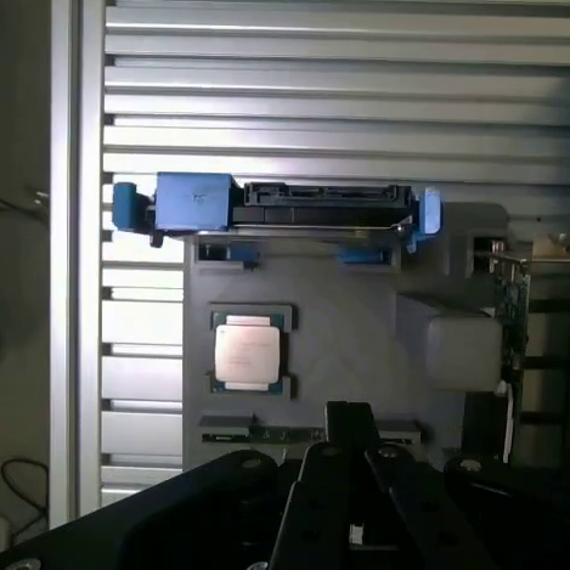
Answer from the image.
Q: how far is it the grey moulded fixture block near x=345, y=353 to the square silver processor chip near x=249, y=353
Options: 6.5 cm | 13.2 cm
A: 6.5 cm
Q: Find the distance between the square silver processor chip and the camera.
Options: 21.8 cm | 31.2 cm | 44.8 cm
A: 31.2 cm
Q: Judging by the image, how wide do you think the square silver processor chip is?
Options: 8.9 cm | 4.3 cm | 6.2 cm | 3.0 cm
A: 4.3 cm
